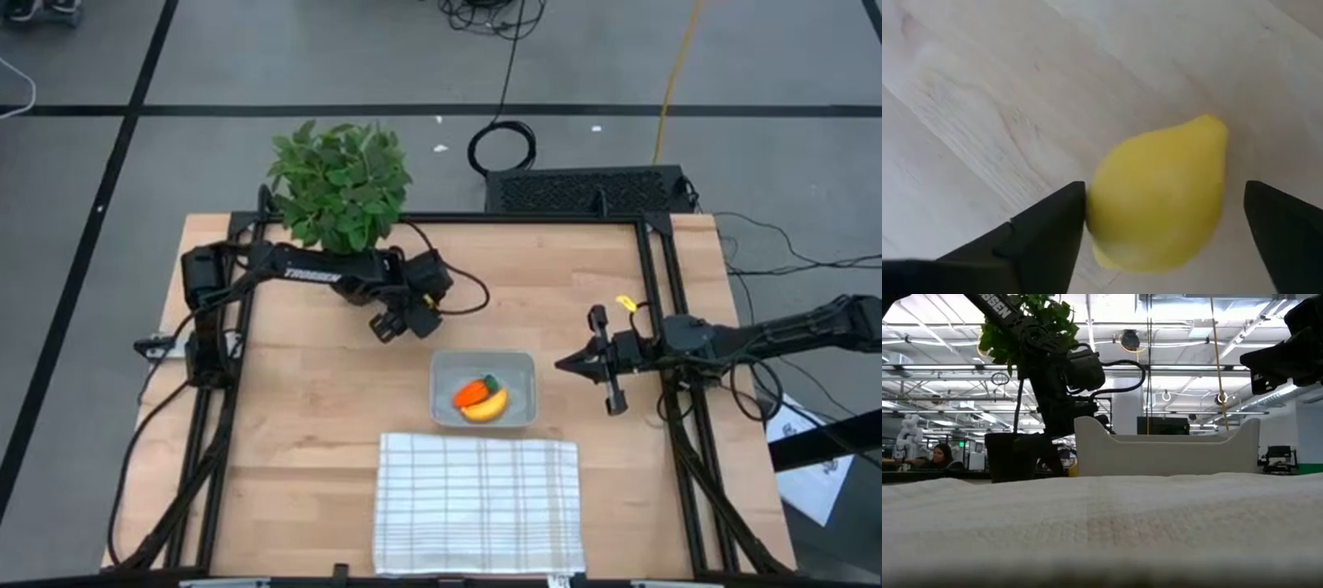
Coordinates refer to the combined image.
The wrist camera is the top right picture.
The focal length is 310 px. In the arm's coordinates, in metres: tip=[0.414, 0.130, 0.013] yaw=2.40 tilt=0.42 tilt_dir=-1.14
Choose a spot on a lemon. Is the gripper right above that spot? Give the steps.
Lemon: at (1159, 195)
Where the gripper would land: (1168, 197)
Gap right in the picture ≈ 0.002 m
Gap up in the picture ≈ 0.006 m
Picture right, in the arm's axes = (cos(yaw), sin(yaw)) = (cos(2.40), sin(2.40)) = (-0.737, 0.675)
Picture up, in the arm's axes = (-sin(yaw), cos(yaw)) = (-0.675, -0.737)
Move = gap right × picture right + gap up × picture up = 0.002 × (-0.737, 0.675) + 0.006 × (-0.675, -0.737) = (-0.006, -0.003) m
New position = tip + move = (0.414, 0.130) + (-0.006, -0.003) = (0.408, 0.127) m
Length of the move = √((-0.006)² + (-0.003)²) = 0.007 m
Lined up (within 0.02 m)? 0.007 < 0.02, so yes
